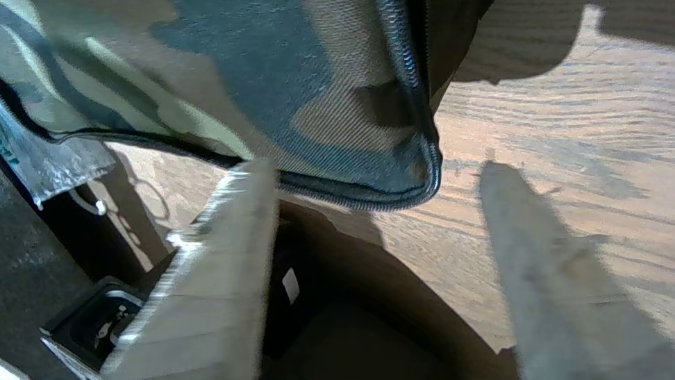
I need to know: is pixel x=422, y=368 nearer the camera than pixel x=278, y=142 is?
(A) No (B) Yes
(A)
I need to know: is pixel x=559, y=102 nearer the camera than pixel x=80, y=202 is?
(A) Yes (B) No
(A)
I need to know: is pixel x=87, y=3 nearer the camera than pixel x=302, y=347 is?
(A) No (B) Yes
(B)
